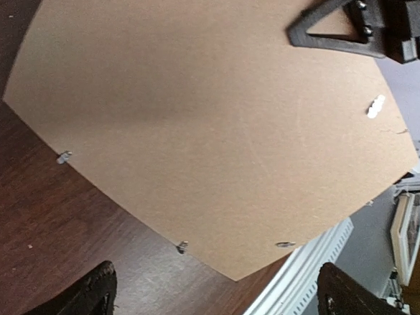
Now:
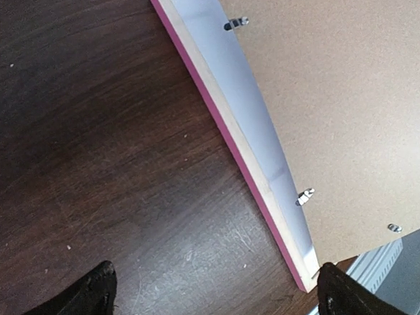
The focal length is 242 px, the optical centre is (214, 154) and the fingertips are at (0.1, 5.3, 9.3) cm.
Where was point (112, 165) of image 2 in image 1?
[58, 172]
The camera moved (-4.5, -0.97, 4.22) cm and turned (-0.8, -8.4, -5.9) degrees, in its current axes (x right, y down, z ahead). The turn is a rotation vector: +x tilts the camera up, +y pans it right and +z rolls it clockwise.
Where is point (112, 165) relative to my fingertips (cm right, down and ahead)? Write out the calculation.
Match in image 1: (58, 172)
Lens distortion: large, but it has little effect on this depth
With the camera's turn undone = (58, 172) rotated by (0.8, 8.4, 5.9) degrees = (103, 154)
Parallax in y = 154 - 165 = -11 px
Pixels from centre = 154 - 154 = 0 px
Depth = (focal length × move down - pixels from centre × move ahead) / parallax = (242 × (-0.97) - 0 × 4.22) / (-11) = (-234.74 - 0) / (-11) = -234.74 / (-11) = 21.3 cm
Right of the camera ≈ -9.7 cm
Down from the camera ≈ 1.0 cm
Offset = (right, down, depth) - fingertips = (-9.7, 1.0, 21.3) - (0.1, 5.3, 9.3) = (-9.8, -4.3, 12.0) cm
Between the fingers? no
